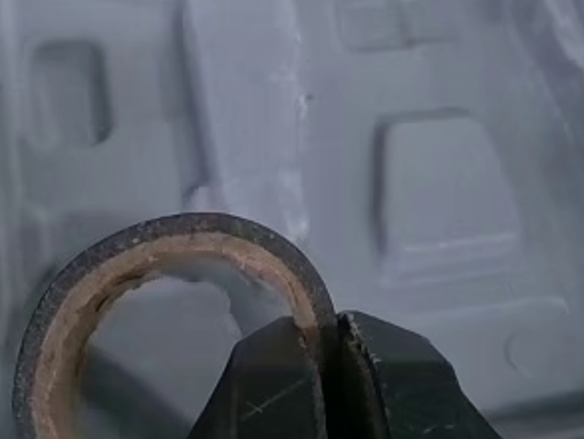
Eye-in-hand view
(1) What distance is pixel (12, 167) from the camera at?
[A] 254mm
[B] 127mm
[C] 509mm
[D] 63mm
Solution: [B] 127mm
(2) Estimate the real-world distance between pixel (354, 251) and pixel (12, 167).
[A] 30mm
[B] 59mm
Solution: [B] 59mm
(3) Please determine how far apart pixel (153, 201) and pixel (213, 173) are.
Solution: 11mm
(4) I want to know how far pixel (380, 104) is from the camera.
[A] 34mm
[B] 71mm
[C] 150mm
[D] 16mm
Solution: [C] 150mm
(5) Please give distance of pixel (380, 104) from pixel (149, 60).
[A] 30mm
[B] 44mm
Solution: [B] 44mm
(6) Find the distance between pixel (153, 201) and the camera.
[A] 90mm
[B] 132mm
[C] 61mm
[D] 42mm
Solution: [B] 132mm
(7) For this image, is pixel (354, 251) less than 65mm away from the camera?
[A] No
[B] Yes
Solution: [A] No
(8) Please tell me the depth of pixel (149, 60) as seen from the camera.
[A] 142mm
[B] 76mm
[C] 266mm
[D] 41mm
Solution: [A] 142mm
